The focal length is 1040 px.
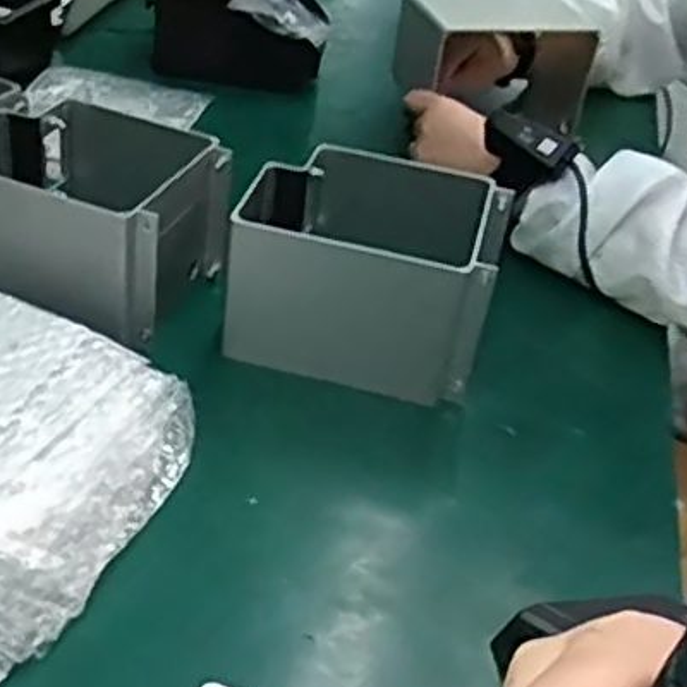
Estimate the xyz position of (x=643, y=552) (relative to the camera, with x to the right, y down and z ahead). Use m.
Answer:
(0.166, 0.116, 0.589)

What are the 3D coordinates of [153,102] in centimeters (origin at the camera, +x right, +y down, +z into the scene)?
(-17.7, -22.6, 96.3)

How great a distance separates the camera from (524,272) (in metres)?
0.814

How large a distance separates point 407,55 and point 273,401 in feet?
1.416

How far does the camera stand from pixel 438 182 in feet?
2.358

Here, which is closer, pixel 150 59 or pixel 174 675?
pixel 174 675

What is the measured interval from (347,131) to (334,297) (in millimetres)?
459

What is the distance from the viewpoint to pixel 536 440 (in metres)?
0.637

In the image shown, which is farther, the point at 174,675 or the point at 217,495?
the point at 217,495

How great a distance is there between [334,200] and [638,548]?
12.25 inches

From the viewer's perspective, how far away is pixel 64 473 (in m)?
0.486

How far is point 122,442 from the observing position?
51.7 centimetres

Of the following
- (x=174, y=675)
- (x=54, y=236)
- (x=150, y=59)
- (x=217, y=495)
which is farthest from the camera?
(x=150, y=59)

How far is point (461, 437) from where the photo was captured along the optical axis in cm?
64.2

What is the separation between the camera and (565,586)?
1.814 ft

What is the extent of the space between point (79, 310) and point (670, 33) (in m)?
0.711

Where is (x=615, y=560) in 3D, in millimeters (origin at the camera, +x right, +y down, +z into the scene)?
(148, 119, 579)

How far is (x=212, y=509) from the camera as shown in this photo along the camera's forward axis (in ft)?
1.840

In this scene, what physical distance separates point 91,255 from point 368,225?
207 millimetres

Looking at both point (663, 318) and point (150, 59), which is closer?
point (663, 318)

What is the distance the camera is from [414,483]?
1.979ft

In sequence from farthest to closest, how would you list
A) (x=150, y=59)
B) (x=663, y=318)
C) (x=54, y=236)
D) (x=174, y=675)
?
1. (x=150, y=59)
2. (x=663, y=318)
3. (x=54, y=236)
4. (x=174, y=675)

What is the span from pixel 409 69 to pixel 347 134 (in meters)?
0.130
